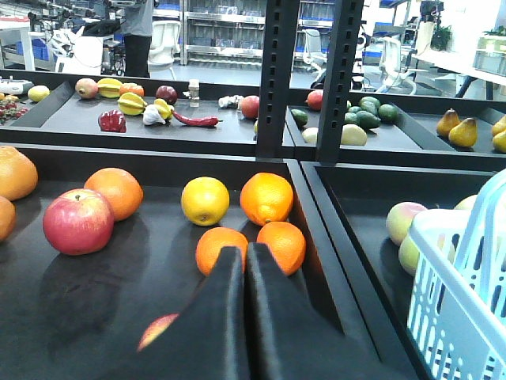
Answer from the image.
How far would the fingers have to move in a straight line to touch the basket at (457, 309)?
a) 314 millimeters
b) 594 millimeters
a) 314 millimeters
